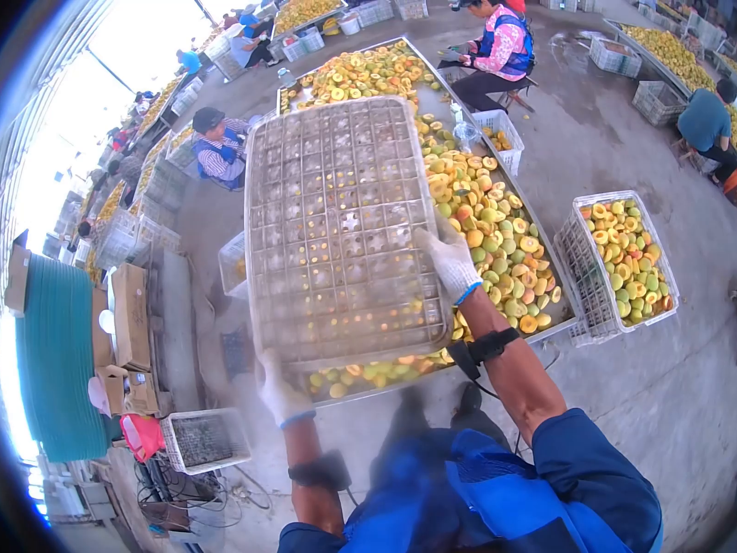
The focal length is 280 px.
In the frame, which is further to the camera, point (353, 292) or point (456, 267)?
point (353, 292)

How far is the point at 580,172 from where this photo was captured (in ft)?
3.843

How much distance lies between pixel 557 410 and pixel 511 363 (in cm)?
9.9

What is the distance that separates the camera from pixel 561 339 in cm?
104.6

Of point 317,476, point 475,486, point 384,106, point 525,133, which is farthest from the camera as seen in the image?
point 525,133

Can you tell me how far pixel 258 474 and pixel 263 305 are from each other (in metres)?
1.760

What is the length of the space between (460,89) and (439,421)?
5.904 feet

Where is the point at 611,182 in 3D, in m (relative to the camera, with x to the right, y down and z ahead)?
(1.297, -0.533, 1.051)

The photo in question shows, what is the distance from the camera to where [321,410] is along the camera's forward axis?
1387 millimetres

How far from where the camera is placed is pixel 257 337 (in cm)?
46.1

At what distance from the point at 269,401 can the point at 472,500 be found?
357mm

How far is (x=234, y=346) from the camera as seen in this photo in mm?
1413

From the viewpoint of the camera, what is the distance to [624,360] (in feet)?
2.739

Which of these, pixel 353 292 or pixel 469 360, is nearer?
pixel 469 360

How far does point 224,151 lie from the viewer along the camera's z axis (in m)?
1.515

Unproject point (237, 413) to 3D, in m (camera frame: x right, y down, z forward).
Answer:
(-0.845, 0.835, 1.486)

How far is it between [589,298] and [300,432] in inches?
39.58

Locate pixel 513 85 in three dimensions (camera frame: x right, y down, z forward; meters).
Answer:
(0.820, -1.171, 1.252)

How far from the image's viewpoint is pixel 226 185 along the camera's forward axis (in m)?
1.985

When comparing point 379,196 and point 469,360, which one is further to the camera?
point 379,196

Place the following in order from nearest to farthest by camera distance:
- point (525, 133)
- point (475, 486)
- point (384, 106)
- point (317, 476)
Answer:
point (475, 486) → point (317, 476) → point (384, 106) → point (525, 133)

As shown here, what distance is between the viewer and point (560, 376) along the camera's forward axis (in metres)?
1.013

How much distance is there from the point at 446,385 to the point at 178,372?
2081mm
